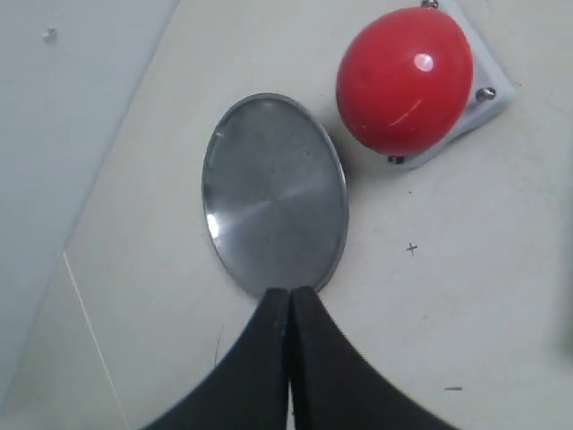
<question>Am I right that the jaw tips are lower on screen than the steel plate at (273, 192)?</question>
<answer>yes</answer>
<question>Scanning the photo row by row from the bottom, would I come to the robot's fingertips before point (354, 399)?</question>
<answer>no</answer>
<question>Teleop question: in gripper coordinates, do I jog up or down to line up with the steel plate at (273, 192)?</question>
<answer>down</answer>
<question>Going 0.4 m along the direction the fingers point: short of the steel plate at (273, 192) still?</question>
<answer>no</answer>
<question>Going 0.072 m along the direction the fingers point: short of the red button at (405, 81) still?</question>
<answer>yes</answer>
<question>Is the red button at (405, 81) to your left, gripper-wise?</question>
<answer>no</answer>
